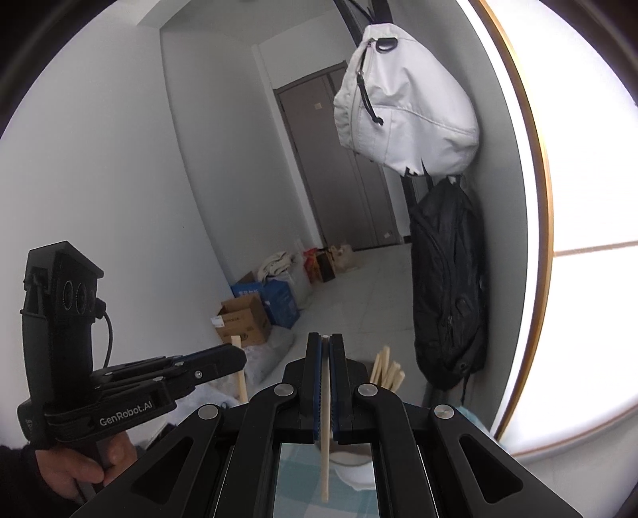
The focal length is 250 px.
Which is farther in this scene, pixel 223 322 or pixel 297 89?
pixel 297 89

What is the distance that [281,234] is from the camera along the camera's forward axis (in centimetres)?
212.0

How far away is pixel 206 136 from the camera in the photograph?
1346 millimetres

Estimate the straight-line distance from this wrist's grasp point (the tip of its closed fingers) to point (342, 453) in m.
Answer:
0.213

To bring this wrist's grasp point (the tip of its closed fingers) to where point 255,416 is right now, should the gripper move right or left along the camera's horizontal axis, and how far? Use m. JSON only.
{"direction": "left", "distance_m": 0.023}

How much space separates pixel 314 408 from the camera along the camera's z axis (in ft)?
0.239

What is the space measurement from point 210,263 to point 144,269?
43.8 centimetres

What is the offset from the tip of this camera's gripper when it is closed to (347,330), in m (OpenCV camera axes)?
(0.119, 0.270, 1.228)

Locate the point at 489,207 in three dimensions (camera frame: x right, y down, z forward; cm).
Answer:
(25.2, -10.6, 30.7)

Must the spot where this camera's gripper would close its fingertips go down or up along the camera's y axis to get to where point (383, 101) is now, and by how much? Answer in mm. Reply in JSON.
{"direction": "up", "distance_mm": 272}

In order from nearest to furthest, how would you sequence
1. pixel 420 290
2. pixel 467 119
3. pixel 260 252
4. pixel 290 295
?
pixel 467 119
pixel 420 290
pixel 290 295
pixel 260 252

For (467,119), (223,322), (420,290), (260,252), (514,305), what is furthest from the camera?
(260,252)

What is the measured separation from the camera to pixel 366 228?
8.316 ft

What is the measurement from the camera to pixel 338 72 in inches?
71.46

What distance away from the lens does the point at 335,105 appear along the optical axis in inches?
11.50

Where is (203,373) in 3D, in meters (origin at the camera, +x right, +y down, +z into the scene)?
(-0.080, 0.063, 0.136)

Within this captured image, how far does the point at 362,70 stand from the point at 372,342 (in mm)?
1159

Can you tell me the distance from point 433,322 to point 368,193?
6.996 ft

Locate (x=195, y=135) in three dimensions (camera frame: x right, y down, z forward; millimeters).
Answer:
(-860, -922, 1249)

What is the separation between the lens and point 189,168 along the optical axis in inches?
48.20

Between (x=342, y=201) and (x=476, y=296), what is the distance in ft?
7.369

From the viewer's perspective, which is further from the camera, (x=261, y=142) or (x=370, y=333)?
(x=261, y=142)

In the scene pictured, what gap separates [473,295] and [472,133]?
279 mm

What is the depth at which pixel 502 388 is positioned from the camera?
0.971 ft

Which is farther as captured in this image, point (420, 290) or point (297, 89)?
point (297, 89)

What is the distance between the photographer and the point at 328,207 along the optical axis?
2555 millimetres

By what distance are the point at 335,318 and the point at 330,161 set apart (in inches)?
64.50
